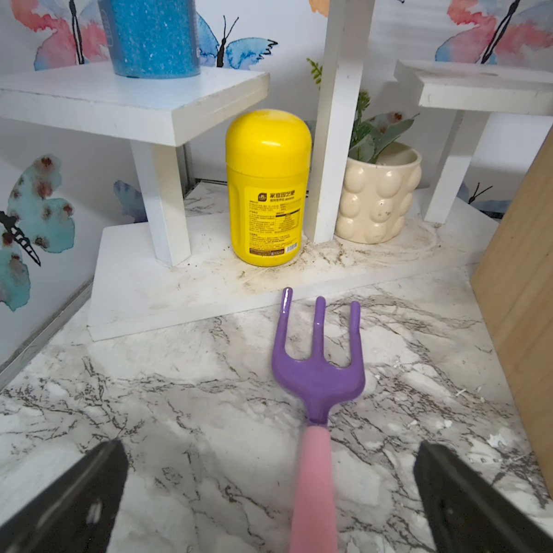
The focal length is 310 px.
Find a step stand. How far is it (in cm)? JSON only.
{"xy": [119, 102], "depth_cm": 16.4}
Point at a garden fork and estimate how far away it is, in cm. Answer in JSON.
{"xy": [319, 354], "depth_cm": 24.3}
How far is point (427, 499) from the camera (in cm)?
8.7
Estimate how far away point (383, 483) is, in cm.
18.4
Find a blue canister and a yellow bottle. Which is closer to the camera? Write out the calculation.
Blue canister: at (153, 38), depth: about 20.5 cm
Yellow bottle: at (268, 187), depth: about 25.1 cm
Comparison: 20.5 < 25.1
Answer: blue canister
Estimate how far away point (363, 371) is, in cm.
23.1
